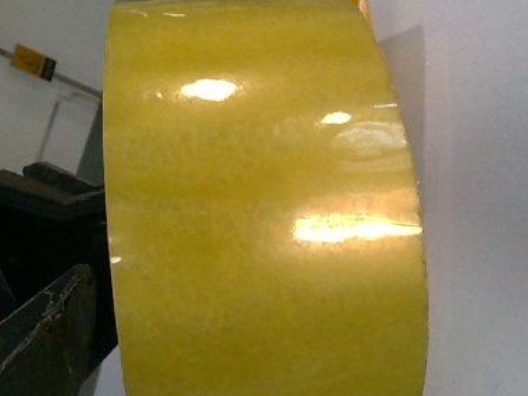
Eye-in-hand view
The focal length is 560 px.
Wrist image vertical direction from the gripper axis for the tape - up
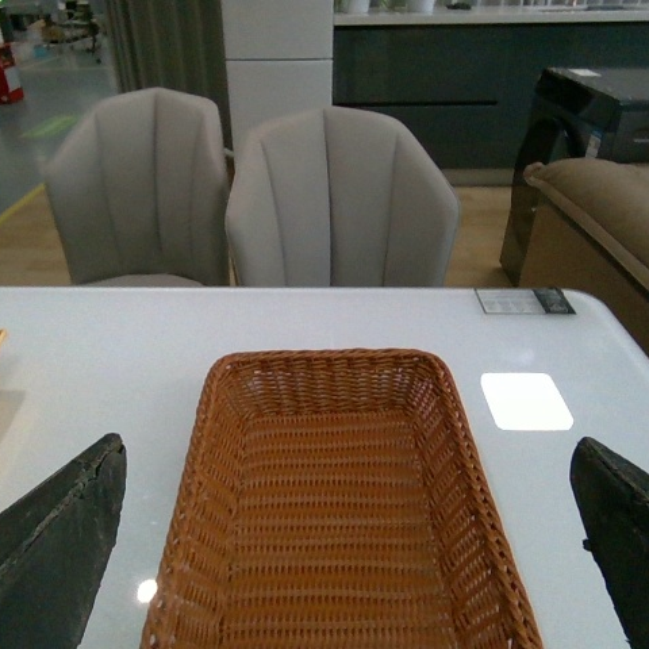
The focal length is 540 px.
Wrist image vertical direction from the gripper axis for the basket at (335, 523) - down
